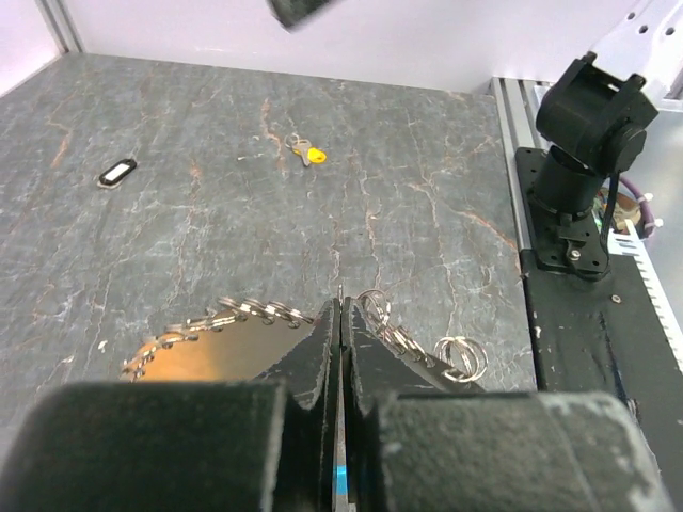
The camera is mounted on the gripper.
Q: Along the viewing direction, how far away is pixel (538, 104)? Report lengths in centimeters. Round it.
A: About 62 centimeters from the camera.
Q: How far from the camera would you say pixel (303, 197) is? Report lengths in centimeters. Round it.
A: It's roughly 47 centimeters from the lens.
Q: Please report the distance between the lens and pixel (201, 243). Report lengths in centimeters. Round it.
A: It's 41 centimeters away.
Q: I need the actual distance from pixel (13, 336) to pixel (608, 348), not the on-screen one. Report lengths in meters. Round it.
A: About 0.50 meters.
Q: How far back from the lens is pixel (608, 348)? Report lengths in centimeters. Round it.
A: Looks like 35 centimeters.
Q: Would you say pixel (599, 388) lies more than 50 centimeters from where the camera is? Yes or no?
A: No.
